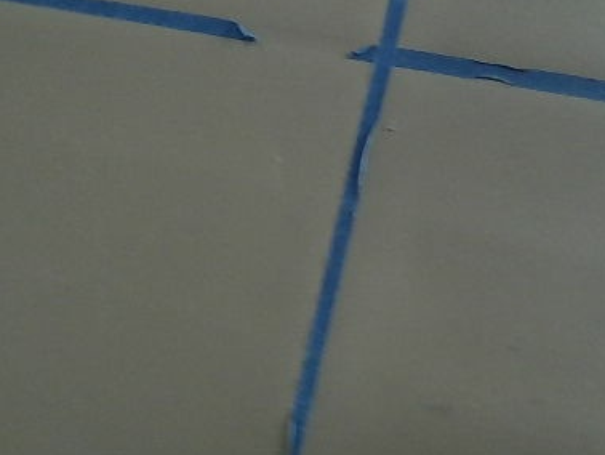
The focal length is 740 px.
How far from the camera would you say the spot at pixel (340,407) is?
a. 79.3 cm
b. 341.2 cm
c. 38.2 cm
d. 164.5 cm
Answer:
c
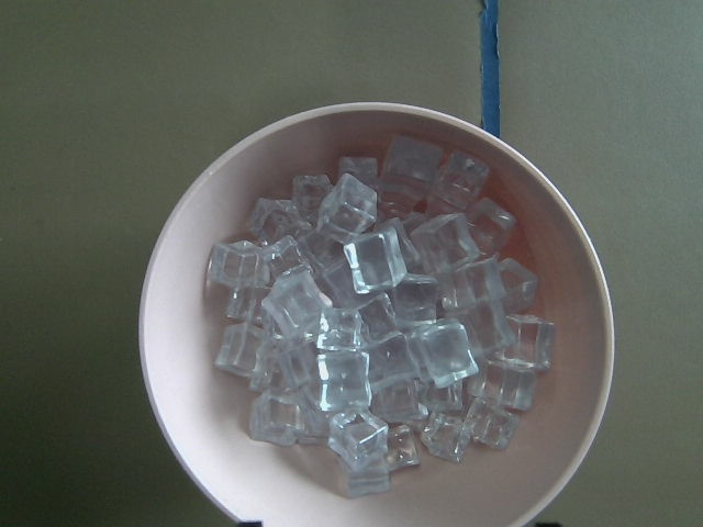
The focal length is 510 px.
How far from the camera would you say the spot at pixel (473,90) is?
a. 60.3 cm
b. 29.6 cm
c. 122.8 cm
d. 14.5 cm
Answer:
b
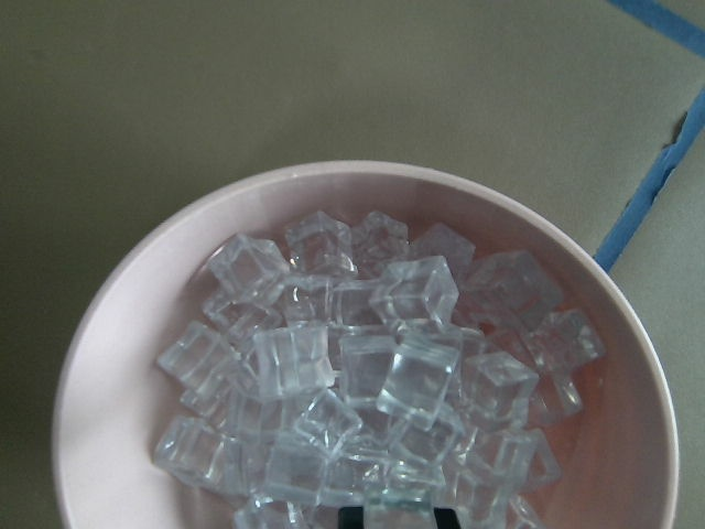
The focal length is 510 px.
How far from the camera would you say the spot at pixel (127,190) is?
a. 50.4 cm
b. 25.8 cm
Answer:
b
